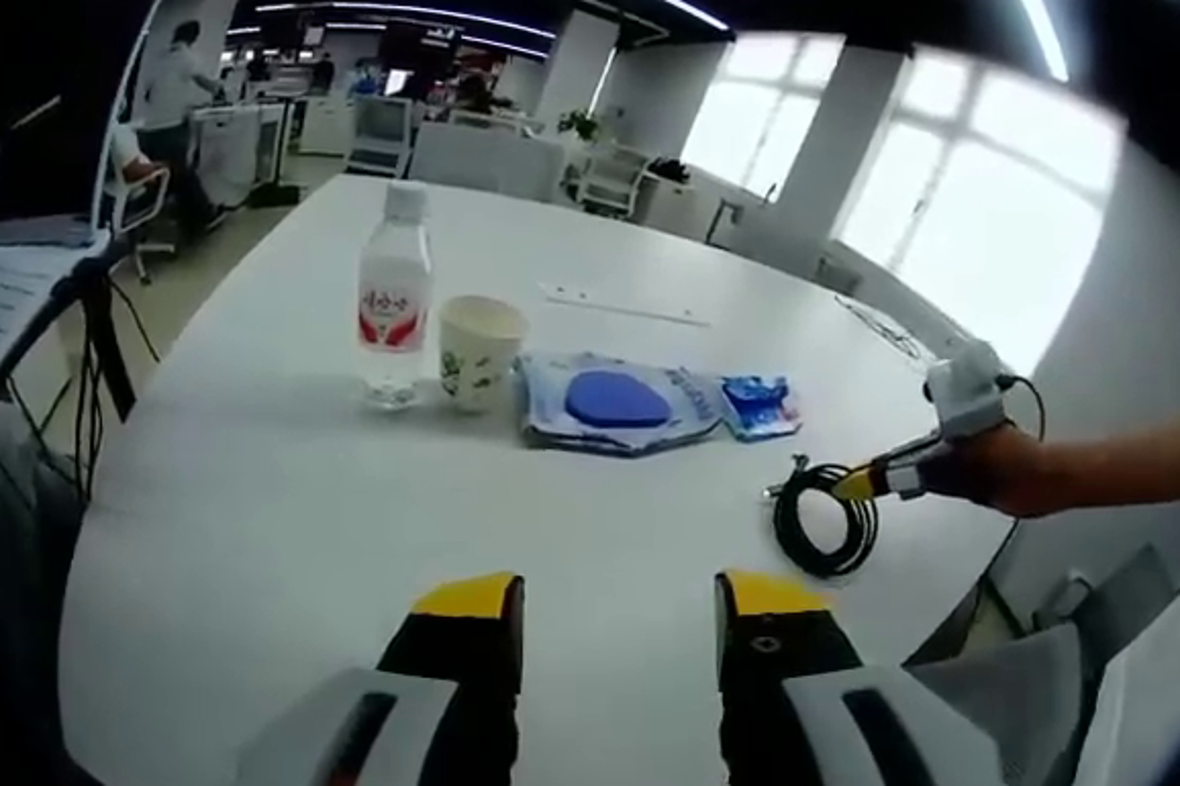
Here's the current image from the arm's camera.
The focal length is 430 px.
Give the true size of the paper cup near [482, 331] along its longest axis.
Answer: 3.8 inches.
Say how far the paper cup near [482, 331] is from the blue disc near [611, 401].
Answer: 5.9 inches.
